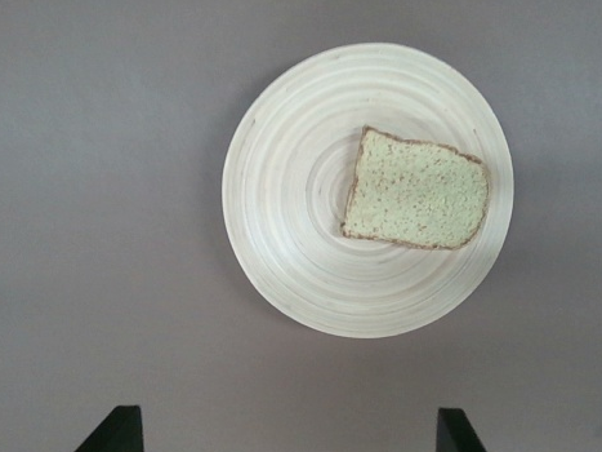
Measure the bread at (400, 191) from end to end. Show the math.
Real size ≈ 14.2 cm
Edges: (354, 181), (485, 211)
Size in pixels = √((485 − 354)² + (211 − 181)²) = 134 px
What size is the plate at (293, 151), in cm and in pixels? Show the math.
Real size ≈ 30.7 cm
Edges: (367, 44), (367, 337)
Size in pixels = 337 − 44 = 293 px
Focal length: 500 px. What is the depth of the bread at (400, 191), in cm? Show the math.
Depth = focal length × real size / size in pixels = 500 × 14.2 / 134 = 53.0 cm
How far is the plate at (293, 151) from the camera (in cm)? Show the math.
Depth = focal length × real size / size in pixels = 500 × 30.7 / 293 = 52.4 cm
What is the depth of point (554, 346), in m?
0.607
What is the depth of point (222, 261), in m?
0.557
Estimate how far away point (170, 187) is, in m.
0.535
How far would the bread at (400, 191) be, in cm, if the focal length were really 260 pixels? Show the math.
Depth = focal length × real size / size in pixels = 260 × 14.2 / 134 = 27.6 cm
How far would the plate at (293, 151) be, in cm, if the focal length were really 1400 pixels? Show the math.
Depth = focal length × real size / size in pixels = 1400 × 30.7 / 293 = 146.7 cm
